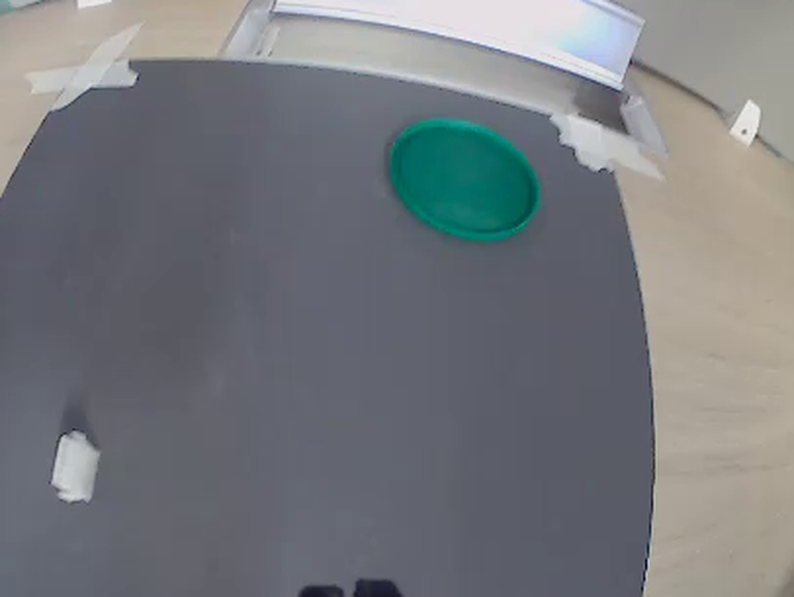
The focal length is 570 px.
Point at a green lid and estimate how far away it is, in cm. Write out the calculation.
Pixel: (462, 179)
Opposite edges: (394, 145), (534, 215)
Size in pixels = √((534 − 394)² + (215 − 145)²) = 157 px
True size ≈ 8.8 cm
Depth = focal length × true size ÷ size in pixels = 570 × 8.8 ÷ 157 = 31.9 cm
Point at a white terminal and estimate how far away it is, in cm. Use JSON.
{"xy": [77, 464], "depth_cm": 18.9}
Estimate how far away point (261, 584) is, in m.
0.195
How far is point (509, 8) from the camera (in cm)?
37.1
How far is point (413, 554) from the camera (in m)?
0.210
